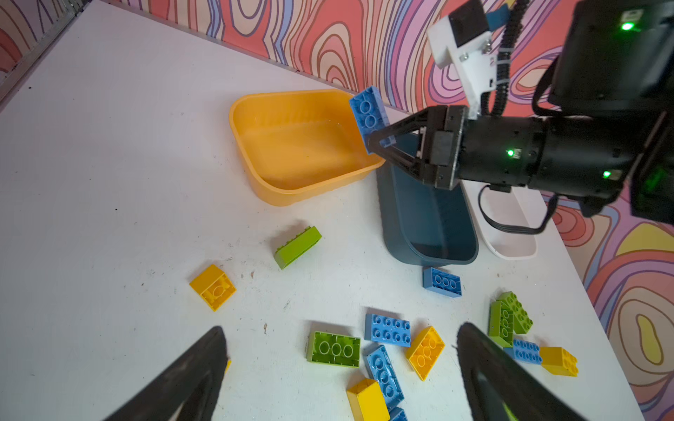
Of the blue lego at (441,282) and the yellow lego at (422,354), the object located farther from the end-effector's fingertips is the blue lego.
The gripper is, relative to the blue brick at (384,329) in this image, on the left.
